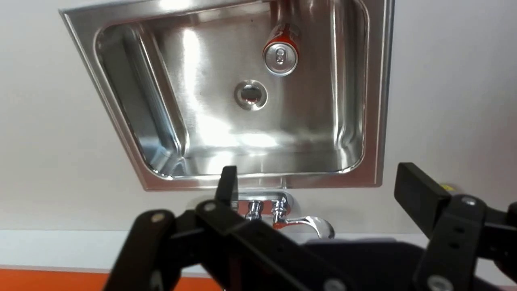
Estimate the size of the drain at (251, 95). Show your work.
Physical size ~ 6.6 cm
Endpoints: (234, 95), (267, 95)
Size in pixels = 267 - 234 = 33 px
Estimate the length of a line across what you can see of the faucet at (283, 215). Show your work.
Physical size ~ 6.8 cm
Endpoints: (281, 228), (288, 194)
Size in pixels = sqrt((288 - 281)**2 + (228 - 194)**2) = 35 px
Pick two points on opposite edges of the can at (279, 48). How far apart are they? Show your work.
Physical size ~ 5.0 cm
Endpoints: (264, 48), (297, 49)
Size in pixels = sqrt((297 - 264)**2 + (49 - 48)**2) = 33 px
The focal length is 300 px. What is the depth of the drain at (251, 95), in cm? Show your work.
Distance from the camera = focal length * physical size / size in pixels = 300 * 6.6 / 33 = 60.0 cm
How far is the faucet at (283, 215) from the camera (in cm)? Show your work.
Distance from the camera = focal length * physical size / size in pixels = 300 * 6.8 / 35 = 58.3 cm
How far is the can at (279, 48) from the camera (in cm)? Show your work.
Distance from the camera = focal length * physical size / size in pixels = 300 * 5.0 / 33 = 45.5 cm
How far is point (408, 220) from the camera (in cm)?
57.3
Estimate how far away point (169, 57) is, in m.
0.565
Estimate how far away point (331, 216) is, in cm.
60.0
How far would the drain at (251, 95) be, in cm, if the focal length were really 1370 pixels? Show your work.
Distance from the camera = focal length * physical size / size in pixels = 1370 * 6.6 / 33 = 274.0 cm
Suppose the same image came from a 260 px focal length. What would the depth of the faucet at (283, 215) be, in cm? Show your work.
Distance from the camera = focal length * physical size / size in pixels = 260 * 6.8 / 35 = 50.5 cm
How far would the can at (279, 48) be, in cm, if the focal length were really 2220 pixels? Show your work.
Distance from the camera = focal length * physical size / size in pixels = 2220 * 5.0 / 33 = 336.4 cm
